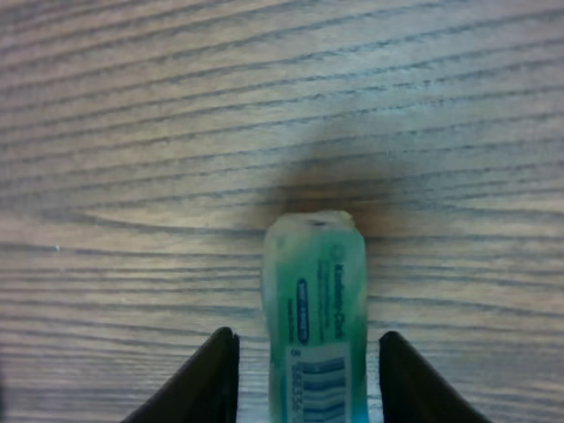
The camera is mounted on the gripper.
How far is the fingertip position from the small packet at (314, 254)? 3.0 cm
